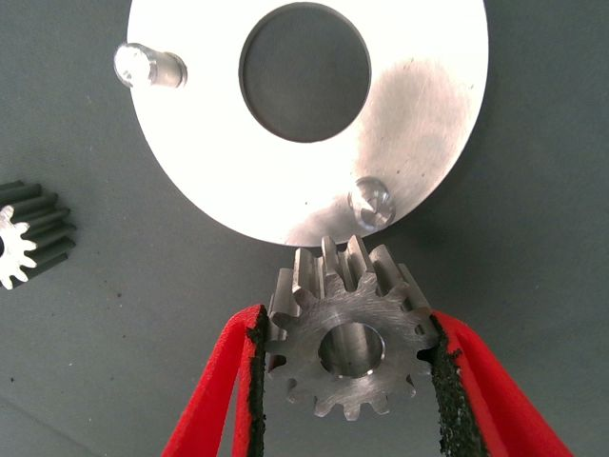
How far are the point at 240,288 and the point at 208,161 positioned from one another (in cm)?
6.0

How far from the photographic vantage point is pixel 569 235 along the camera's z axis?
0.16 meters

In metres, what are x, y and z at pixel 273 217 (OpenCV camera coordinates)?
(-0.015, -0.006, 0.153)

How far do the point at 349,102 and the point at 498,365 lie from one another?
10.9 centimetres

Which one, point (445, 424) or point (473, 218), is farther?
point (473, 218)

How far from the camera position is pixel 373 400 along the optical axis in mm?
94

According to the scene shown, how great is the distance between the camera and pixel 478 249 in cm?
16.3

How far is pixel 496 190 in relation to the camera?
155mm

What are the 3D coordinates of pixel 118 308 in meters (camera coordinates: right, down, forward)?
(-0.092, 0.037, 0.177)

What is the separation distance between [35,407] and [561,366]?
0.893 ft

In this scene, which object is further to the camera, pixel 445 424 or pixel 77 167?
pixel 77 167

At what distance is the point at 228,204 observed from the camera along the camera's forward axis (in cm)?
15.3

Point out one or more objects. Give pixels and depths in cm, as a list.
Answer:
- gear (348, 347): 9.7 cm
- disc (419, 106): 13.9 cm
- bare pin (371, 201): 13.8 cm

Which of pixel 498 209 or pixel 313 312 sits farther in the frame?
pixel 498 209

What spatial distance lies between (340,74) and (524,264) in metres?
0.12

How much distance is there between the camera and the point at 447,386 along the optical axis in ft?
0.26

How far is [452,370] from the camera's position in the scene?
76 millimetres

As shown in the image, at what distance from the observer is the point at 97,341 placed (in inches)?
7.18
